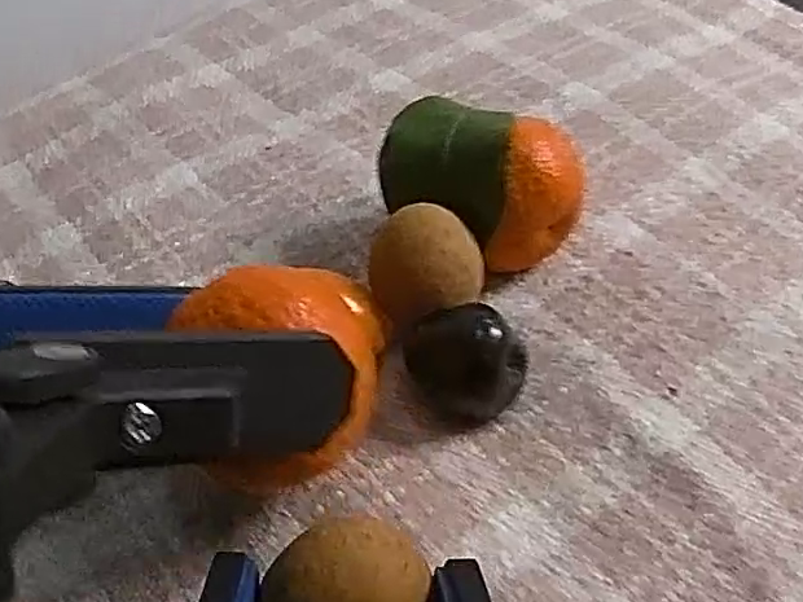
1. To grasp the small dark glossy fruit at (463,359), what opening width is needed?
around 0.9 inches
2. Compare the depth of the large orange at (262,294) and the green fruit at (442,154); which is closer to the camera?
the large orange
